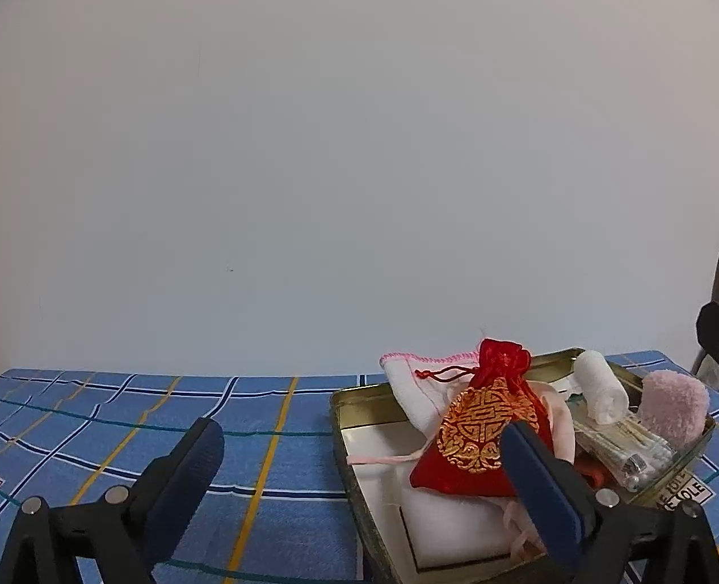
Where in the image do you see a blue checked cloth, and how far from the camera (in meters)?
(89, 443), 0.248 meters

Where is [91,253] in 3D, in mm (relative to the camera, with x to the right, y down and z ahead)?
(-357, -58, 365)

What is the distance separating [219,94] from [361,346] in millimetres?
355

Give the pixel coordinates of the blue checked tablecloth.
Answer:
(130,443)

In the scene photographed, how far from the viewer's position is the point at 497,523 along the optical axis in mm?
157

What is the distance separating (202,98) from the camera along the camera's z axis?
0.328m

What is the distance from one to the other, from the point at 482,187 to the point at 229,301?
335 millimetres

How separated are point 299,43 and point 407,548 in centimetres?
47.9

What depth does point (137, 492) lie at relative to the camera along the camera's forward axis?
6.0 cm

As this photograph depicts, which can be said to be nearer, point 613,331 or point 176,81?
point 176,81

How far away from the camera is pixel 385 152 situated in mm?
382

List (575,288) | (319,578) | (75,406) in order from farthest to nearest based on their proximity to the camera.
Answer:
(575,288) → (75,406) → (319,578)

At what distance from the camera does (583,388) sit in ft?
1.020

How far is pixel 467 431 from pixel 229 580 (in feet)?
0.585

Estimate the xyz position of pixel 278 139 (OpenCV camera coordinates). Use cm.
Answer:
(-9.0, -17.2, 35.9)

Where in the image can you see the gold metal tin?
(357, 477)

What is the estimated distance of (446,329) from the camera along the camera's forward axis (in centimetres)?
44.0

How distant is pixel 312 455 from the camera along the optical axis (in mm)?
275

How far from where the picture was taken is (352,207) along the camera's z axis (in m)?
0.397
